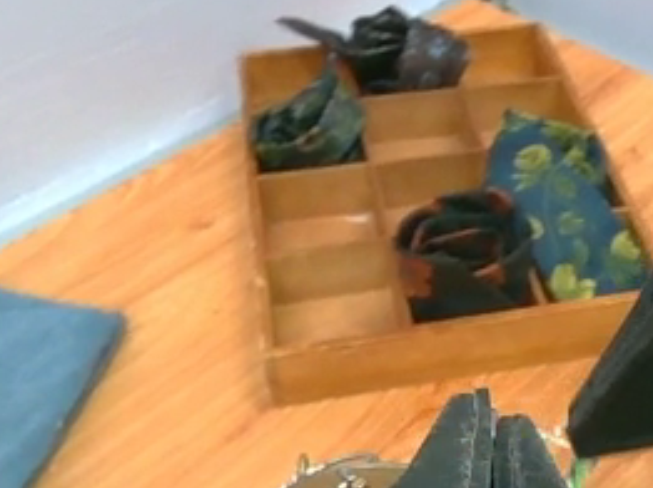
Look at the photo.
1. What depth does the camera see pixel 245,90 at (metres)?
0.806 m
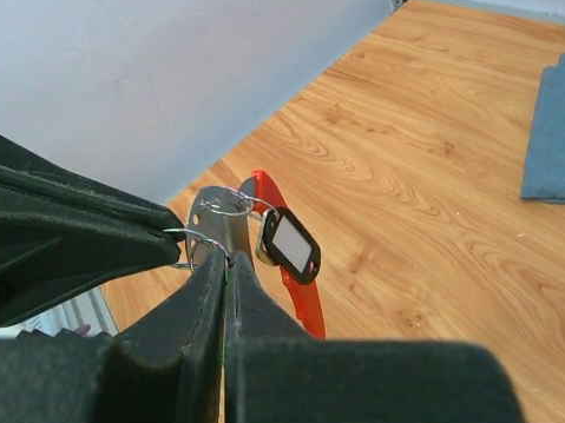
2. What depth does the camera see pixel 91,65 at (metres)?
0.624 m
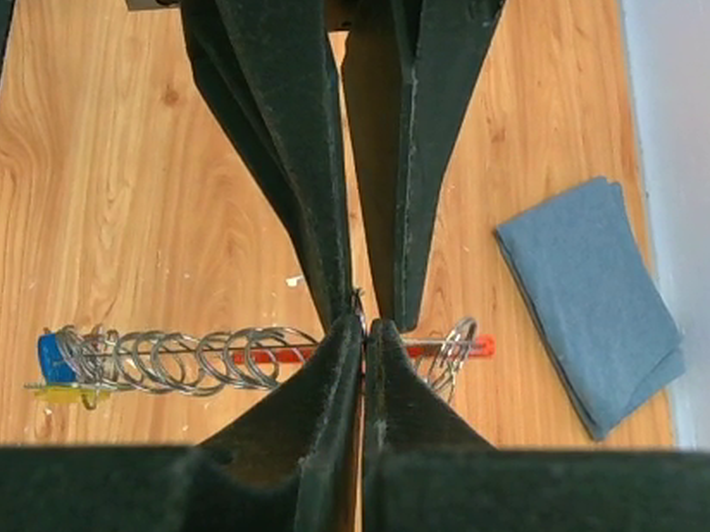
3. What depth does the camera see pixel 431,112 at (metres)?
0.126 m
